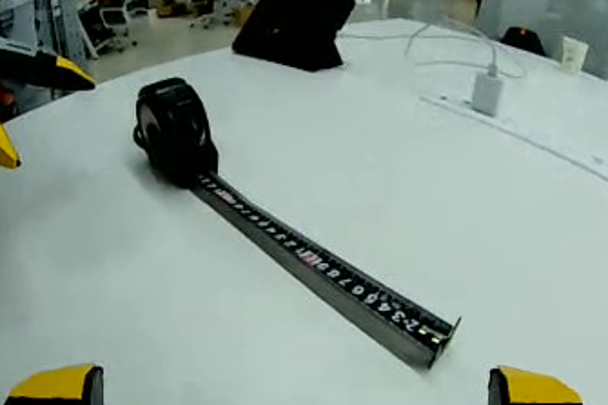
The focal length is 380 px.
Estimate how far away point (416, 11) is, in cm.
416.7
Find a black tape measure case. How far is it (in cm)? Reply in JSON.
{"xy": [178, 129], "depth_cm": 30.7}
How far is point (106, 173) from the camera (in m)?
0.356
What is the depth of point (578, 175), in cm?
34.2
